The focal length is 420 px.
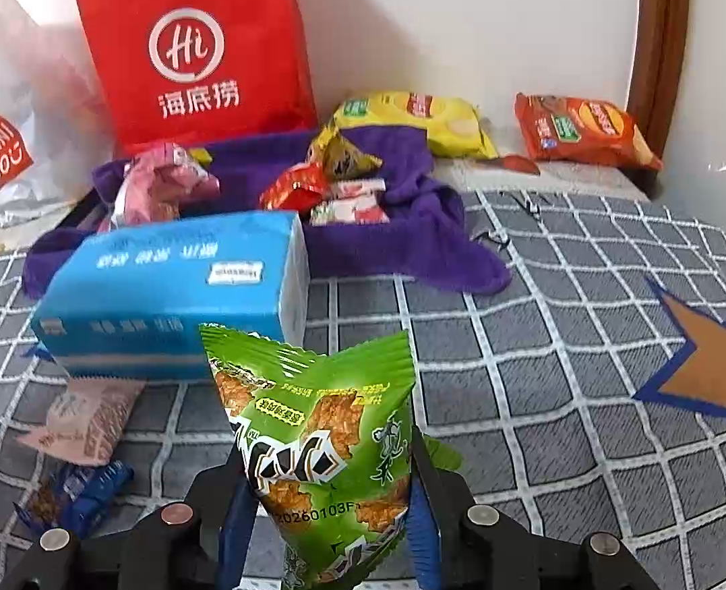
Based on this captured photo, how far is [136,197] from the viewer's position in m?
0.255

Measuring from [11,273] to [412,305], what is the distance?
0.387 meters

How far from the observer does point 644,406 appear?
0.591 ft

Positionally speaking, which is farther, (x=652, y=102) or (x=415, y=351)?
(x=652, y=102)

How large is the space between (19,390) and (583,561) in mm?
313

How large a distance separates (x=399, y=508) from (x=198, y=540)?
50 mm

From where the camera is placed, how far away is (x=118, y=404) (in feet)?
0.616

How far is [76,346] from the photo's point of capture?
0.192 meters

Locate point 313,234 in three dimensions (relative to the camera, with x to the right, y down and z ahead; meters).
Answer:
(-0.030, -0.038, 0.257)

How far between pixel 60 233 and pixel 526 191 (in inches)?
16.62

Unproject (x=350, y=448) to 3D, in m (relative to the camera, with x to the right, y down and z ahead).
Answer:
(-0.002, 0.032, 0.082)

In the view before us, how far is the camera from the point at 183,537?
0.065 m

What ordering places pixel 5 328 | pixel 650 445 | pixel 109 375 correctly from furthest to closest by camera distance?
1. pixel 5 328
2. pixel 109 375
3. pixel 650 445

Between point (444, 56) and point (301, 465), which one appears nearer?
point (301, 465)

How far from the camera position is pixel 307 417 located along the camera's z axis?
0.291ft

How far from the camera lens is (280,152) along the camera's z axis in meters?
0.413

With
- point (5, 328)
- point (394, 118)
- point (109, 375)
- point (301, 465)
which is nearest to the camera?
point (301, 465)

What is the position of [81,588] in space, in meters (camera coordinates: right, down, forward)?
(-0.052, 0.054, 0.049)

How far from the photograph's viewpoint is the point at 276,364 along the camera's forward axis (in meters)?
0.105

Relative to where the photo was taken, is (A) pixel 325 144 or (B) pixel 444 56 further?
(B) pixel 444 56

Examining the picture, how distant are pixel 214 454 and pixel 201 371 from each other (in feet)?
0.158

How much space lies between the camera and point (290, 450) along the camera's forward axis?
8.3 centimetres

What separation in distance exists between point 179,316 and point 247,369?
9.3cm
